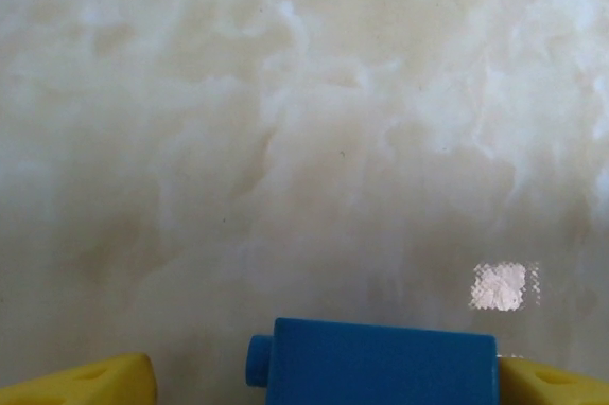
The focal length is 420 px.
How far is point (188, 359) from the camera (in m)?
0.10
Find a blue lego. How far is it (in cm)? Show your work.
Position in the image: (377, 401)
Edges: (266, 397), (498, 397)
Size in the image = 498 - 266 = 232 px
Actual size ≈ 3.9 cm
Depth = focal length · actual size / size in the image = 420 · 3.9 / 232 = 7.1 cm
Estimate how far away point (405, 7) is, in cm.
13.0
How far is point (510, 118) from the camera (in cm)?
11.9
